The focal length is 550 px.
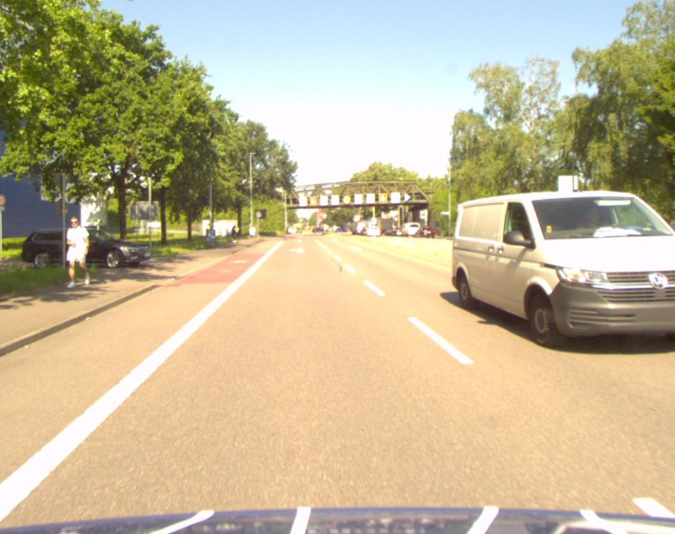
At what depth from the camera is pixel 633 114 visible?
32.9m

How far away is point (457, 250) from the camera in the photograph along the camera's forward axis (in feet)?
32.6

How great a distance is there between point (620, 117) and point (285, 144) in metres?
43.5

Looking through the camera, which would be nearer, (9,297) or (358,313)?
(358,313)

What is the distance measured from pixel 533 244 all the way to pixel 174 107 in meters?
23.9

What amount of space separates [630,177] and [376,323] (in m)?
30.7

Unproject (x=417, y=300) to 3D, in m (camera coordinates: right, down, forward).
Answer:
(1.66, 0.70, 12.02)

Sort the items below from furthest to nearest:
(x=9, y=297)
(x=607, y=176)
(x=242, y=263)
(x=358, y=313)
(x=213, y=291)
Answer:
(x=607, y=176) > (x=242, y=263) > (x=213, y=291) > (x=9, y=297) > (x=358, y=313)

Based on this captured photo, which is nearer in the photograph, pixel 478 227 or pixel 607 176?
pixel 478 227

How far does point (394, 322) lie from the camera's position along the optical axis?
952cm

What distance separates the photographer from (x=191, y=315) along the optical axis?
34.8 ft

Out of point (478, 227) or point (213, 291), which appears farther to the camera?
point (213, 291)

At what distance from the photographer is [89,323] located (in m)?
10.0

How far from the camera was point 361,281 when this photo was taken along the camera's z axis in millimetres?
16170

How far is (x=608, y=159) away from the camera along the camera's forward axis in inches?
1324

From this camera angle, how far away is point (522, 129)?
5143 cm

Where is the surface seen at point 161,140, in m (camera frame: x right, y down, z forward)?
(-9.23, -6.56, 27.82)

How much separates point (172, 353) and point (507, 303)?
4624 mm

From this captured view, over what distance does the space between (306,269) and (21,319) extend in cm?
1175

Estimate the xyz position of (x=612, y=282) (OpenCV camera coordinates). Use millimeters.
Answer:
(3550, 183, 7490)

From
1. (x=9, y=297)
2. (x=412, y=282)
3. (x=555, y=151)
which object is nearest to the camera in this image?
(x=9, y=297)

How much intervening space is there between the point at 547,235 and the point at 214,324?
580cm

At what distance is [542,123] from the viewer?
180 ft
